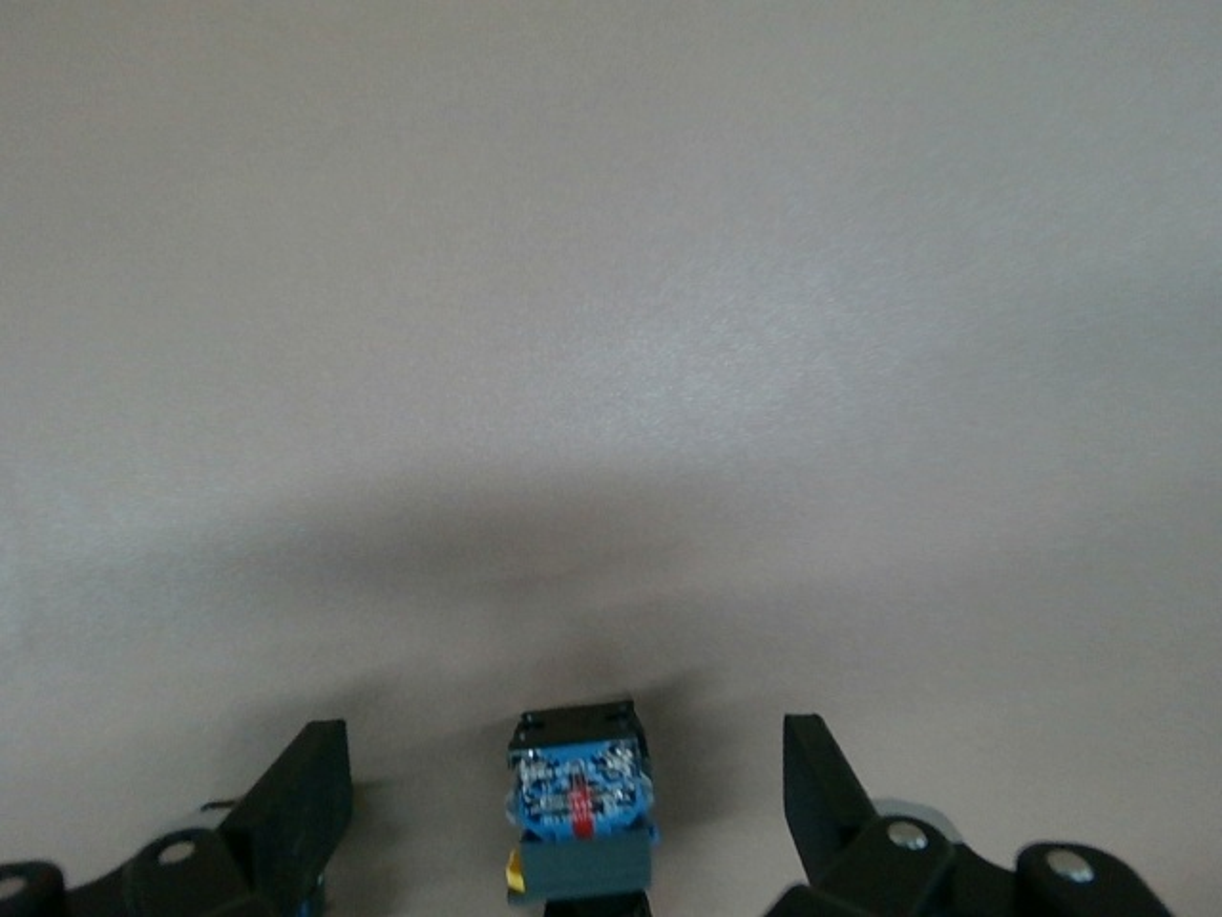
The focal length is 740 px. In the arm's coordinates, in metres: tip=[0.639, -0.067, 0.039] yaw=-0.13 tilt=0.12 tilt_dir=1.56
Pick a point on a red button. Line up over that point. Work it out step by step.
Red button: at (579, 801)
Going straight down, the gripper lands at: (578, 673)
Gap right in the picture: about 0.002 m
Gap up in the picture: about -0.022 m
Picture right, in the arm's axes = (cos(yaw), sin(yaw)) = (cos(-0.13), sin(-0.13)) = (0.992, -0.130)
Picture up, in the arm's axes = (-sin(yaw), cos(yaw)) = (0.130, 0.992)
Move = gap right * picture right + gap up * picture up = 0.002 * (0.992, -0.130) + (-0.022) * (0.130, 0.992) = (-0.001, -0.022) m
Goal = tip + move = (0.639, -0.067) + (-0.001, -0.022) = (0.638, -0.089) m
Length of the move = sqrt((-0.001)^2 + (-0.022)^2) = 0.022 m
Lined up to begin with (within 0.02 m)? 0.022 >= 0.02, so no
